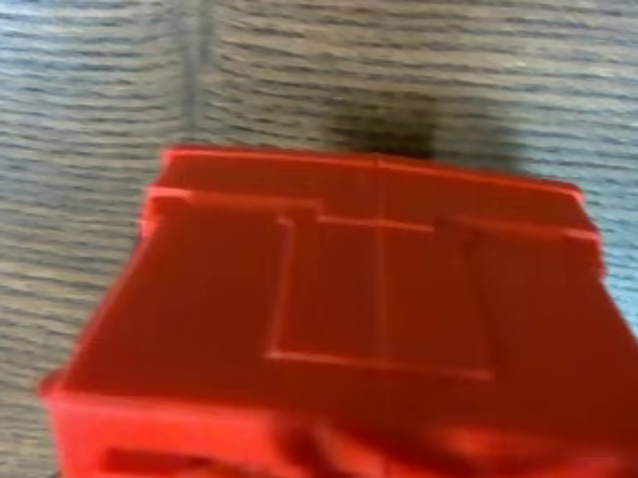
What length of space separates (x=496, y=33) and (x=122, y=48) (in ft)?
0.18

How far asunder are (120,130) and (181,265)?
4.5 centimetres

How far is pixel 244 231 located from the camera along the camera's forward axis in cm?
7.2

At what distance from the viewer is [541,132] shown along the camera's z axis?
3.84 inches

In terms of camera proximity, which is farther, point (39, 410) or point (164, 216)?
point (39, 410)

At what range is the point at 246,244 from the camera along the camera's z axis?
0.229 feet

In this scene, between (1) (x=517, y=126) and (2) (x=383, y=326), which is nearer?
(2) (x=383, y=326)

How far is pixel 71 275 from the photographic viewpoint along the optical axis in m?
0.12

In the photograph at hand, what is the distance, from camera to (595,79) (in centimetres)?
9.3

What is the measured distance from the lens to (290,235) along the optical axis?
7.2cm

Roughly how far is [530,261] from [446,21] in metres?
0.04

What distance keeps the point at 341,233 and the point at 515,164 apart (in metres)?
0.04

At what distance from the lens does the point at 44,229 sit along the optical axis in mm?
111

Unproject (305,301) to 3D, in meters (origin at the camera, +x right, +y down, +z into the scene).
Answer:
(-0.001, 0.006, 0.063)

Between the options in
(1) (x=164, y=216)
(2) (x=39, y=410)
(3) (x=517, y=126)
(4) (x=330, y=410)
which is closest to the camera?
(4) (x=330, y=410)

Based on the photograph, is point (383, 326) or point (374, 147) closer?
point (383, 326)

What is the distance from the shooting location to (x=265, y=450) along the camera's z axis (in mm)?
53

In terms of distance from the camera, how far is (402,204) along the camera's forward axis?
7.8 centimetres

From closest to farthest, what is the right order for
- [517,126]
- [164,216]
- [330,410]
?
[330,410] → [164,216] → [517,126]

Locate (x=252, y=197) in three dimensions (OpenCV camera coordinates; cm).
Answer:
(-0.8, -0.5, 7.6)

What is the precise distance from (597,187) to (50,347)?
0.11m

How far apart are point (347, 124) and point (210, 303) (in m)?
0.05

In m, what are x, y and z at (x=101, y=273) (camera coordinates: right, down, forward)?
(-0.040, 0.006, 0.114)
